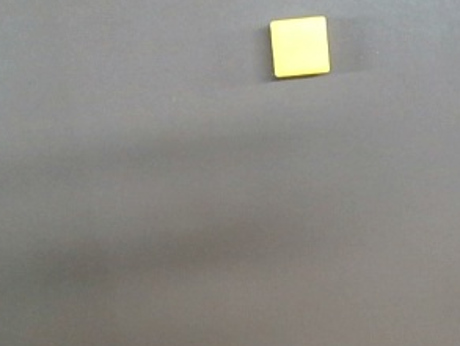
gripper opening for the block	5 centimetres
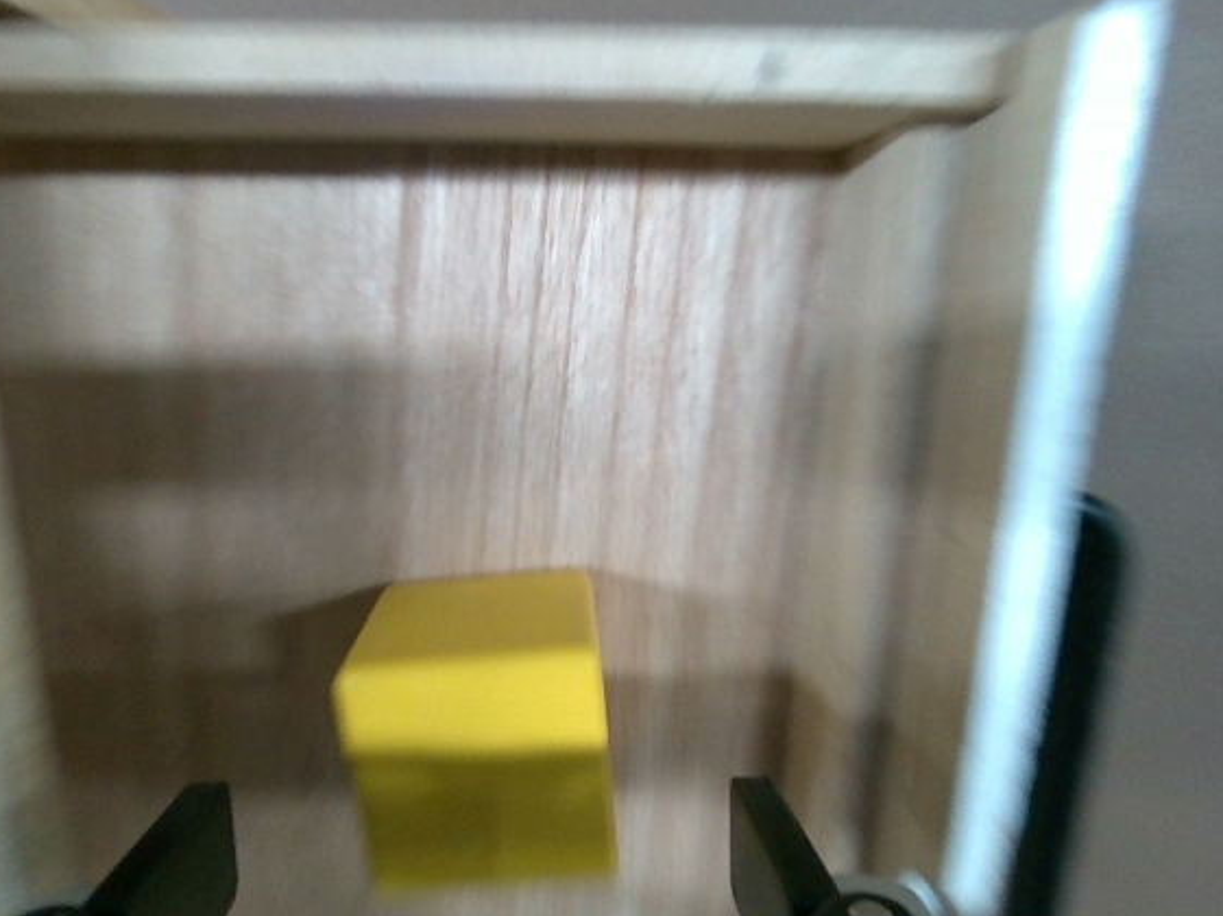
gripper opening for the yellow block	5 centimetres
